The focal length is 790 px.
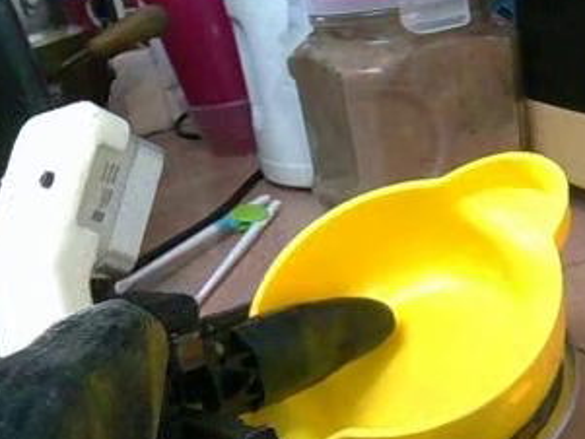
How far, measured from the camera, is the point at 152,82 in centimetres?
81.1

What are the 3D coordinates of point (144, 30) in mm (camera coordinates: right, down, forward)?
(-114, -147, 649)

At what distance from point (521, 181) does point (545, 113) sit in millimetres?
186

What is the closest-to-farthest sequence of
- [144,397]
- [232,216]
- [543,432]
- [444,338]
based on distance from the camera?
[144,397] < [543,432] < [444,338] < [232,216]

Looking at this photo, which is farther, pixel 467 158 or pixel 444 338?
pixel 467 158

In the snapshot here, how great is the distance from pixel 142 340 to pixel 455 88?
367 millimetres

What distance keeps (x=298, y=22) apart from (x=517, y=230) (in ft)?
0.798

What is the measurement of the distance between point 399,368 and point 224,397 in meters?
0.072

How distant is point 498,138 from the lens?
0.448 m

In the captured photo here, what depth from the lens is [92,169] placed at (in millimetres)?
229

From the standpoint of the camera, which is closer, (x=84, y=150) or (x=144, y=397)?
(x=144, y=397)

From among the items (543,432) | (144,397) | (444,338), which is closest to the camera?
(144,397)

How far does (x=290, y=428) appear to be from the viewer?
0.262 meters

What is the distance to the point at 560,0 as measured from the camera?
1.360 ft

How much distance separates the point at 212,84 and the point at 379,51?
0.940ft

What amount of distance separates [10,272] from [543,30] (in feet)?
1.057

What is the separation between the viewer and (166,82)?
0.813 m

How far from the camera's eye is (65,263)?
0.223 m

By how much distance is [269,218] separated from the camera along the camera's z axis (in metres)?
0.550

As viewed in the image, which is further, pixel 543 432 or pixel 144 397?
pixel 543 432

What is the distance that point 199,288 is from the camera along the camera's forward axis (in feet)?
1.560

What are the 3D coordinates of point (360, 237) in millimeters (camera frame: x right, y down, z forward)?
(27, 7, 308)

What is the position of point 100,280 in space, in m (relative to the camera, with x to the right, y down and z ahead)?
(-0.056, 0.018, 0.236)
